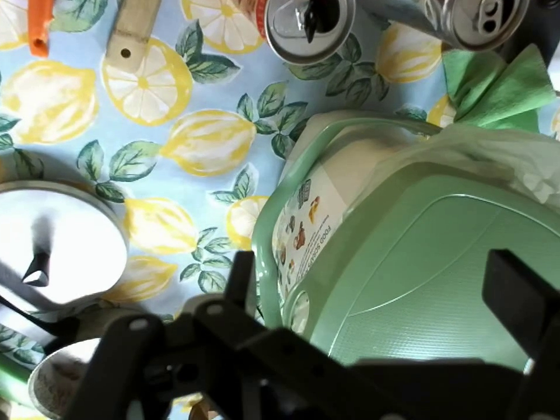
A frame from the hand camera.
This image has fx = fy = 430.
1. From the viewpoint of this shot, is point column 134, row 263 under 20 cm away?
no
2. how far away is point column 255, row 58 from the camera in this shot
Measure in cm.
38.9 cm
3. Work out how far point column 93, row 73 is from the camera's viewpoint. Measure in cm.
36.3 cm
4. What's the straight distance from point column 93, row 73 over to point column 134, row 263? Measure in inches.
8.3 in
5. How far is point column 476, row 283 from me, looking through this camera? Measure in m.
0.281 m
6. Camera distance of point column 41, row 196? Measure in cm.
39.0 cm
